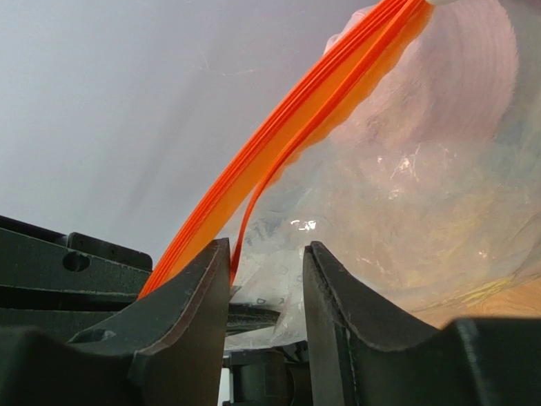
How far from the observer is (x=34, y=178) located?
24.58 inches

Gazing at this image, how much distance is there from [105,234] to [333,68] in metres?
0.668

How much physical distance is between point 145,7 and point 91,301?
46.9 centimetres

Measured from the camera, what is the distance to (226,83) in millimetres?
629

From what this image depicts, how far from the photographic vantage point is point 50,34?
52.4cm

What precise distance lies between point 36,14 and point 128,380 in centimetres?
57.6

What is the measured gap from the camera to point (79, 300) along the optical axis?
0.552ft

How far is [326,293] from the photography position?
9.7cm

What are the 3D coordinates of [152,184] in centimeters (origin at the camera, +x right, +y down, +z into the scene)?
(-18.4, -2.9, 69.2)

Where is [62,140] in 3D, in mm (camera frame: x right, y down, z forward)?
(-285, -86, 604)

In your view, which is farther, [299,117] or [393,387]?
[299,117]

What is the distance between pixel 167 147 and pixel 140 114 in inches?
2.59

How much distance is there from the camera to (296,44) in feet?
2.056

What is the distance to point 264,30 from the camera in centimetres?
60.1

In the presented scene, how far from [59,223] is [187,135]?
0.241 meters

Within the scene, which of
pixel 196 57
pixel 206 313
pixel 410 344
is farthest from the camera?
pixel 196 57

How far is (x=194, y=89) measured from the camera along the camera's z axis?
0.619 meters

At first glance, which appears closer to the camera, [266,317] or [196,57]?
[266,317]

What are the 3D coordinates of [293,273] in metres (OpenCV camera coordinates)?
(0.009, 0.028, 0.177)

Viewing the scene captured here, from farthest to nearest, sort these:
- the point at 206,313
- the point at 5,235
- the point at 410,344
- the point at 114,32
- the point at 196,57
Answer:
the point at 196,57 → the point at 114,32 → the point at 5,235 → the point at 206,313 → the point at 410,344

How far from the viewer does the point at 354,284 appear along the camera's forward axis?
10.3 cm

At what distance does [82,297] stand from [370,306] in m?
0.123

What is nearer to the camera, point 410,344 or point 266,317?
point 410,344
